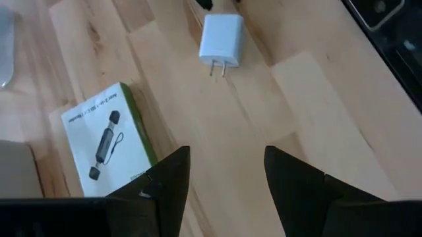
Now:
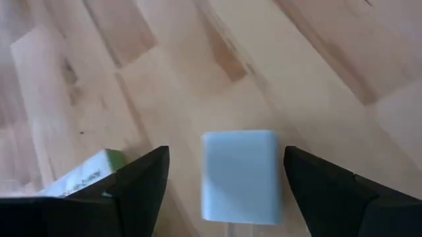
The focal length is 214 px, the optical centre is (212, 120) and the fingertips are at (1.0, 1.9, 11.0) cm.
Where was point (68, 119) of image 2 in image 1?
[93, 64]
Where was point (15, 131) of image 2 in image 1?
[56, 69]
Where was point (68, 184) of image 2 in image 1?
[96, 100]
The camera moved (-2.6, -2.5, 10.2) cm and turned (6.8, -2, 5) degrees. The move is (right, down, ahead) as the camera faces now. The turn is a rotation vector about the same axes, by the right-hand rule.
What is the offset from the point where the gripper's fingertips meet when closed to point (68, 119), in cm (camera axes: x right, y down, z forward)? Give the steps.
Match in image 1: (93, 64)
Lens distortion: small
Corrected for the turn = (93, 64) rotated by (-6.8, 2, -5) degrees = (102, 101)
Disparity in x = 102 - 68 = 34 px
Pixels from centre = 102 - 212 = -110 px
Depth = (focal length * move right - pixels from centre * move ahead) / disparity = (214 * (-2.6) - (-110) * 10.2) / 34 = (-556.4 - (-1122)) / 34 = 565.6 / 34 = 16.6 cm
Right of the camera = (x - centre x) * depth / focal length = (68 - 212) * 16.6 / 214 = -11.2 cm
Down from the camera = (y - centre y) * depth / focal length = (119 - 120) * 16.6 / 214 = -0.1 cm
Offset = (right, down, depth) - fingertips = (-11.2, -0.1, 16.6) - (1.0, 1.9, 11.0) = (-12.2, -2.0, 5.6) cm
Is that point where the fingertips would close? no
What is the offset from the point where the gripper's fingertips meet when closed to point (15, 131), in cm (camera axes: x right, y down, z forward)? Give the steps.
Match in image 1: (56, 69)
Lens distortion: small
Corrected for the turn = (56, 69) rotated by (-6.8, 2, -5) degrees = (67, 109)
Disparity in x = 67 - 15 = 52 px
Pixels from centre = 67 - 212 = -145 px
Depth = (focal length * move right - pixels from centre * move ahead) / disparity = (214 * (-2.6) - (-145) * 10.2) / 52 = (-556.4 - (-1479)) / 52 = 922.6 / 52 = 17.7 cm
Right of the camera ~ -16.5 cm
Down from the camera ~ 0.9 cm
Offset = (right, down, depth) - fingertips = (-16.5, 0.9, 17.7) - (1.0, 1.9, 11.0) = (-17.5, -1.0, 6.7) cm
Is that point where the fingertips would close? no
